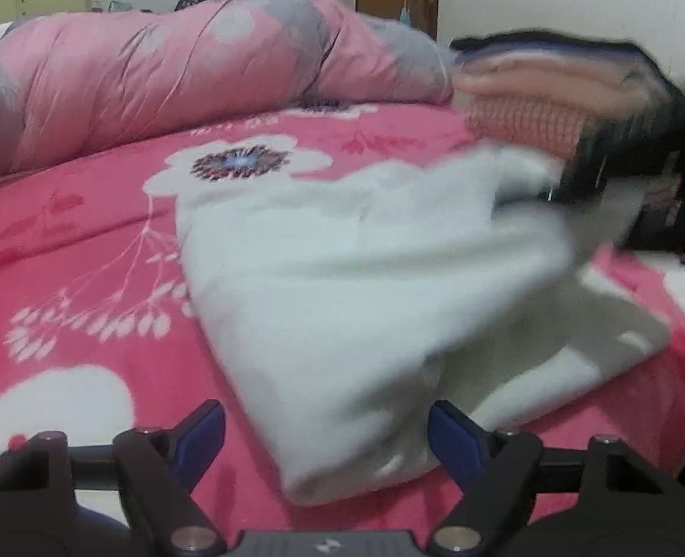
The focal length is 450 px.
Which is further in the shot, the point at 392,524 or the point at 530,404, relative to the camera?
the point at 530,404

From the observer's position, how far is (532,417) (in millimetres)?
182

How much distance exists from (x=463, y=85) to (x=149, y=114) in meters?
0.498

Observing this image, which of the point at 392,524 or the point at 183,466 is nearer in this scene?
the point at 183,466

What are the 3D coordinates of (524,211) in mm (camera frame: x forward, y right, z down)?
(203, 88, -33)

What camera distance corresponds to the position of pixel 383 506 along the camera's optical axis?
157mm

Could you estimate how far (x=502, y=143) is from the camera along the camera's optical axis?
59.3 centimetres

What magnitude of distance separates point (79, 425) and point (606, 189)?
280mm

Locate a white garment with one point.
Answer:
(370, 278)

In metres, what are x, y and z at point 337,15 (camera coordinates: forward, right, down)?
(0.883, -0.007, -0.593)

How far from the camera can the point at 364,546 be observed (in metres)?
0.059

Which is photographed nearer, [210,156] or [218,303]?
[218,303]

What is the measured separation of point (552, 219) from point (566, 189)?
1.6cm

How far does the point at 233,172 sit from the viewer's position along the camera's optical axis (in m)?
0.538

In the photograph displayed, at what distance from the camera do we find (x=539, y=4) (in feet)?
4.510

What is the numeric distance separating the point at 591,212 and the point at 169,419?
229 millimetres

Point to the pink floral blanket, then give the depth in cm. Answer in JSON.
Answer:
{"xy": [22, 253], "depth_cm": 35.1}

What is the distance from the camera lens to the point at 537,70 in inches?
18.93

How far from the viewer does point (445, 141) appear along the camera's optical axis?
71.3 centimetres
